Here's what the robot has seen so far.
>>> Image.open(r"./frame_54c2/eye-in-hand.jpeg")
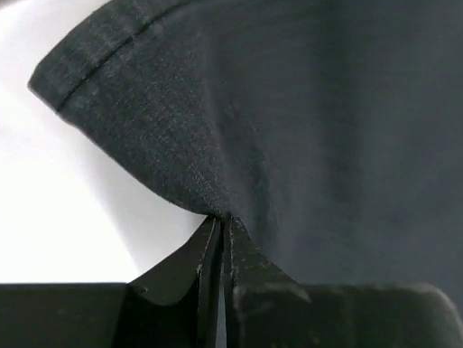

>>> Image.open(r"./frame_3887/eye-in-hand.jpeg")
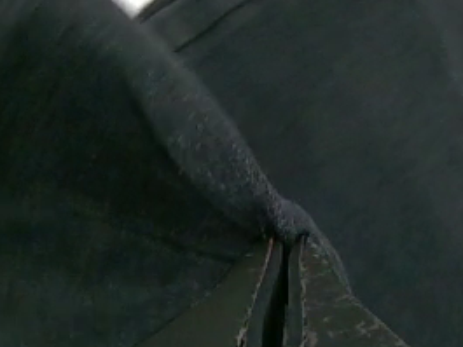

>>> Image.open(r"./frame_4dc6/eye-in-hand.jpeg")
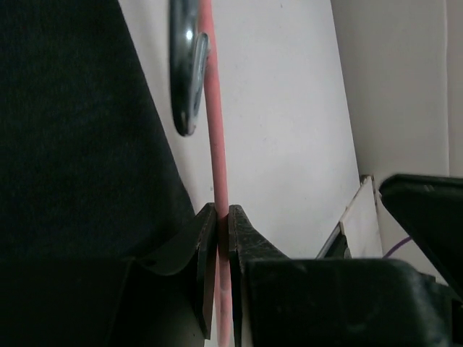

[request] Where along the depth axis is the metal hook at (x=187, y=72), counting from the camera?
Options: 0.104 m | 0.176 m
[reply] 0.104 m
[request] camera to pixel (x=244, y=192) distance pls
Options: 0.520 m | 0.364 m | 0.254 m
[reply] 0.254 m
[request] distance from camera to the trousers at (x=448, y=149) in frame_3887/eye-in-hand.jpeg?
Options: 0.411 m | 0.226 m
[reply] 0.226 m
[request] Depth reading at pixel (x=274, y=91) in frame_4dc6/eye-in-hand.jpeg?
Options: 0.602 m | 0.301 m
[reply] 0.301 m
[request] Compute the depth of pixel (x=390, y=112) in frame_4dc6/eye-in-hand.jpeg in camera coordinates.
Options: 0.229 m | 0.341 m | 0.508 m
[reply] 0.508 m
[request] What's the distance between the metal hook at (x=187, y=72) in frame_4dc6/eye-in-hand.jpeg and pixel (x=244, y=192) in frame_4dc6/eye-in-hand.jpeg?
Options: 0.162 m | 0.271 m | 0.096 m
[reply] 0.162 m
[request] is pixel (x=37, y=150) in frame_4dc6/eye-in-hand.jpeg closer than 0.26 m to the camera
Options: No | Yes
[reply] Yes
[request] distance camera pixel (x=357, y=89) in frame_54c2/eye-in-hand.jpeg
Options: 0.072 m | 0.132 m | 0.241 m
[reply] 0.241 m
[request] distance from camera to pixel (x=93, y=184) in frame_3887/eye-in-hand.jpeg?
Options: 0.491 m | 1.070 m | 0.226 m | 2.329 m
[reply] 0.226 m
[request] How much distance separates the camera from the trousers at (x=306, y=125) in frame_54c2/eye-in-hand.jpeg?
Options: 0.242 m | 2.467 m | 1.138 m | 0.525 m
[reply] 0.242 m
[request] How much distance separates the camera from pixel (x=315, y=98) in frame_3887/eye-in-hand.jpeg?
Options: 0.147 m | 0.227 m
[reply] 0.227 m
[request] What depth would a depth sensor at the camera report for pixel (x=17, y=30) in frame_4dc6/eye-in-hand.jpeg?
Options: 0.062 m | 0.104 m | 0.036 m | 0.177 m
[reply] 0.104 m
